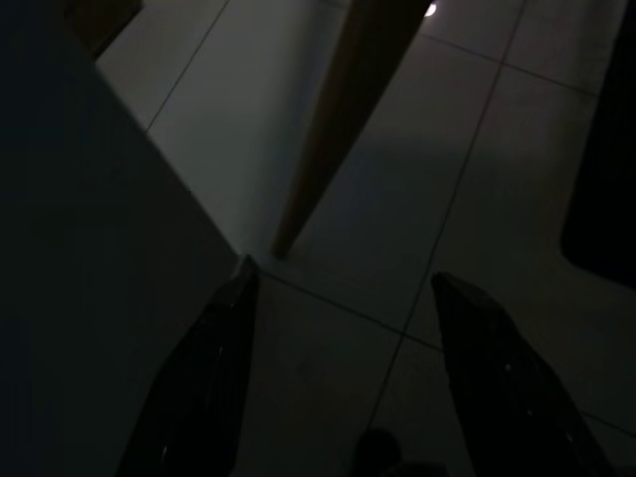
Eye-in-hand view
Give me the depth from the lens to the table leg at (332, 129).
35.5 centimeters

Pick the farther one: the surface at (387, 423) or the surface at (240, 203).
the surface at (240, 203)

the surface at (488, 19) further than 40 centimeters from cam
yes

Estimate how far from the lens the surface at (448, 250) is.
73.9 centimeters

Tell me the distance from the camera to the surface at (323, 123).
35.6 centimeters

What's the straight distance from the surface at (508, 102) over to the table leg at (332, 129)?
62.3 centimeters

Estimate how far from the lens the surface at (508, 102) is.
82.3 centimeters

